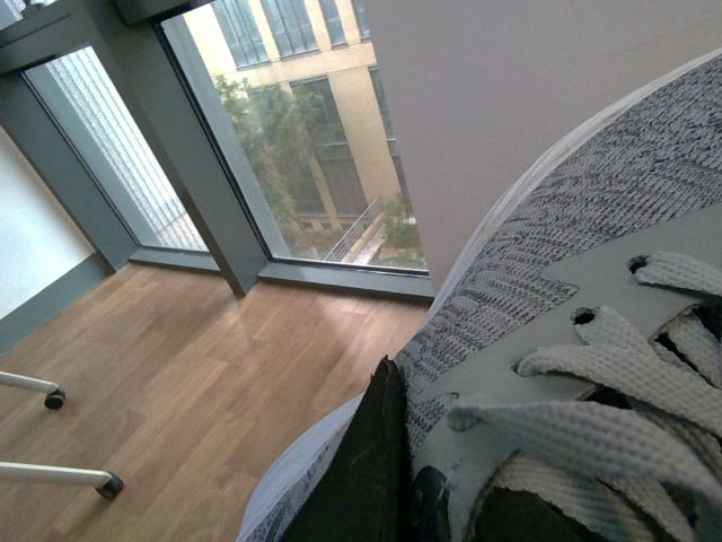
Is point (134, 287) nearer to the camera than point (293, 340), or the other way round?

point (293, 340)

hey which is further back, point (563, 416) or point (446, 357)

point (446, 357)

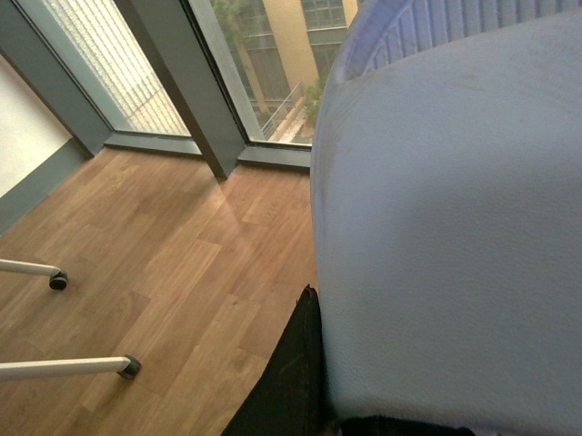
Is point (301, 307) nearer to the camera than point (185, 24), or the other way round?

point (301, 307)

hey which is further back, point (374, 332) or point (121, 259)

point (121, 259)

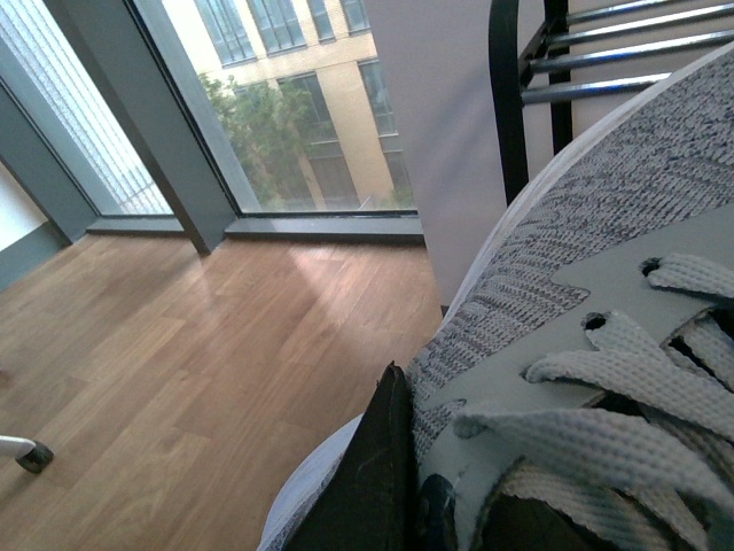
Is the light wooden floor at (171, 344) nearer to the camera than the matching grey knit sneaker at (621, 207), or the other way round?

matching grey knit sneaker

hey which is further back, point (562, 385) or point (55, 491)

point (55, 491)

